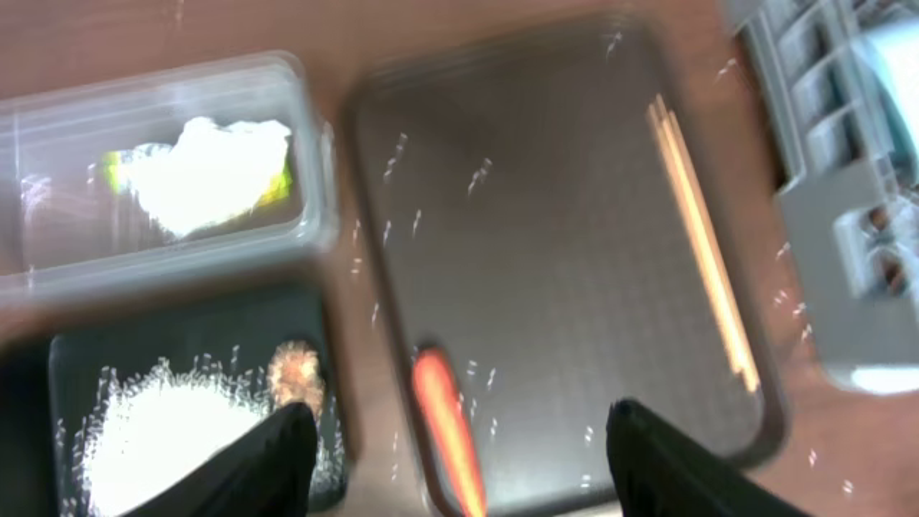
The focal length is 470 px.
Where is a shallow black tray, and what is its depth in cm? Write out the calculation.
Pixel: (540, 279)
Opposite edges: (383, 312), (723, 227)
Size in pixels = √((723 - 383)² + (312 - 227)²) = 350 px
True size ≈ 29.8 cm
Depth = focal length · true size / size in pixels = 470 · 29.8 / 350 = 40.0 cm
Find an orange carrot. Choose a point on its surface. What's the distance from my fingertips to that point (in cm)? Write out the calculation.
Where the fingertips would meet: pixel (458, 424), depth ≈ 9.5 cm
Orange carrot: pixel (432, 378), depth ≈ 36.6 cm
Forward = object depth - fingertip depth = 36.6 - 9.5 = 27.1 cm
Right of the fingertips ≈ -2.3 cm
Down from the fingertips ≈ 6.0 cm
Total distance = √(forward² + right² + down²) = √(27.1² + (-2.3)² + 6.0²) = 27.9 cm
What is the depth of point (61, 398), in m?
0.399
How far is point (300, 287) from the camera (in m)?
0.403
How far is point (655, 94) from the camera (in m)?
0.412
